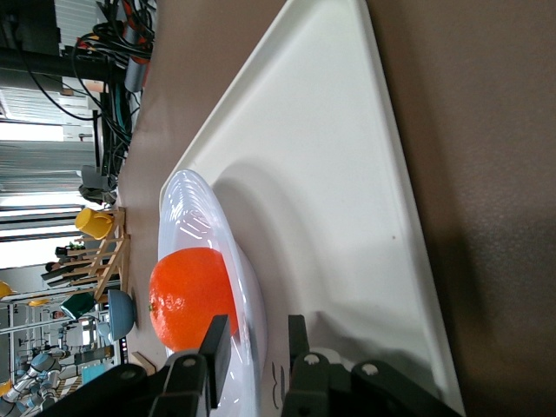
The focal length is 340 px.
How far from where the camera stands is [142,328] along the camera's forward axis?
2.499 ft

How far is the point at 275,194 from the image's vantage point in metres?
0.201

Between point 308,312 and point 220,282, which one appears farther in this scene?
point 220,282

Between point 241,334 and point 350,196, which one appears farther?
point 241,334

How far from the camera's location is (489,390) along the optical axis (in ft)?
0.335

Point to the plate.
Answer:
(247, 269)

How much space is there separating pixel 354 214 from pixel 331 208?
1.6 cm

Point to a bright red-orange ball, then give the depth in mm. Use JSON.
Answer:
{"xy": [190, 295], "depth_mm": 203}

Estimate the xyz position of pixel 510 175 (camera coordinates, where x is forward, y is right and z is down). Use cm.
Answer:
(9.4, 6.5, -1.0)

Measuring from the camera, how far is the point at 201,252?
22.2 centimetres

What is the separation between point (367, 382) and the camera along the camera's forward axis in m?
0.103

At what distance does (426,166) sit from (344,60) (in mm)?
58

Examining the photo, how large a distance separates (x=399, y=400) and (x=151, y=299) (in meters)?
0.169

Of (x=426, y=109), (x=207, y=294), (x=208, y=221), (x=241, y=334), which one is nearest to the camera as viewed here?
(x=426, y=109)

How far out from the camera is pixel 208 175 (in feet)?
0.988

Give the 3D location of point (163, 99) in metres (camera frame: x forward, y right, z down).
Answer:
(0.463, -0.161, -0.153)

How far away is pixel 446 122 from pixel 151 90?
1.709 feet

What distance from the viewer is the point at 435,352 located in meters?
0.108

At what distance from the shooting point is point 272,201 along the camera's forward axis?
20.4cm
